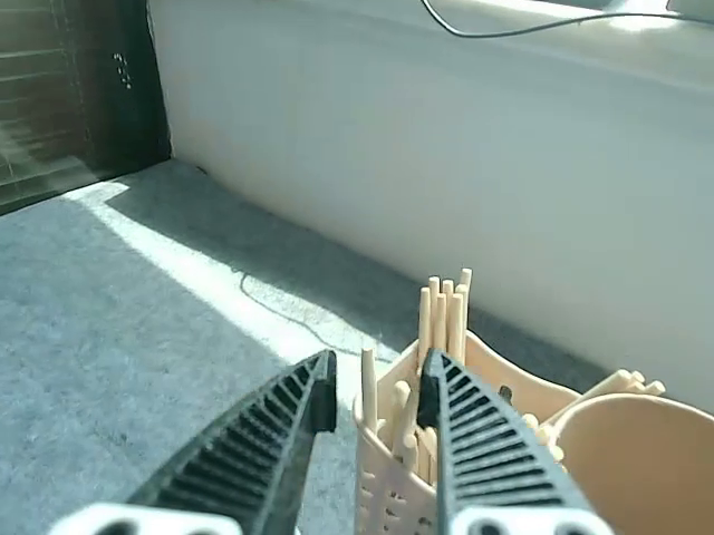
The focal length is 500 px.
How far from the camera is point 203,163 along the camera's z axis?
2.222 feet

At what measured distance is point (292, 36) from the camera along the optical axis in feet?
1.590

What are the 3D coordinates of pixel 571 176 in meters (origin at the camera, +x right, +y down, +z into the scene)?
(0.152, -0.069, 0.380)

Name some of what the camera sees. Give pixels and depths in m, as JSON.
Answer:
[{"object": "upright chopsticks", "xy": [446, 311], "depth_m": 0.221}, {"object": "basket", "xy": [392, 486], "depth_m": 0.193}, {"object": "cup", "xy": [626, 457], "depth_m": 0.190}, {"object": "pale wall", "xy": [468, 156], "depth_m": 0.427}]

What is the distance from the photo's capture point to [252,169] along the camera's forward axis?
618mm

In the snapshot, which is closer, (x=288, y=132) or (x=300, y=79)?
(x=300, y=79)

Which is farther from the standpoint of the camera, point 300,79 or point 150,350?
point 300,79

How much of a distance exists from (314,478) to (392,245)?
0.844 ft

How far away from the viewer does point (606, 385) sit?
0.612ft

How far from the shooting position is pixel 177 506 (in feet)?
0.254

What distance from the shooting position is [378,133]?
18.67 inches

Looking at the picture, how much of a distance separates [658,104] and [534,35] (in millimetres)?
91

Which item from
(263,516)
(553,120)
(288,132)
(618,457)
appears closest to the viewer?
(263,516)

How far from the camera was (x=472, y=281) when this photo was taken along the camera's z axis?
19.17 inches

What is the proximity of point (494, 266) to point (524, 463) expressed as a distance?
38.6 centimetres

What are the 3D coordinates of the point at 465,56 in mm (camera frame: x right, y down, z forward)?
(74, -162, 387)

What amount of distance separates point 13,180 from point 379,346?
1.539 feet

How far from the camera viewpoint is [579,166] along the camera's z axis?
1.225ft
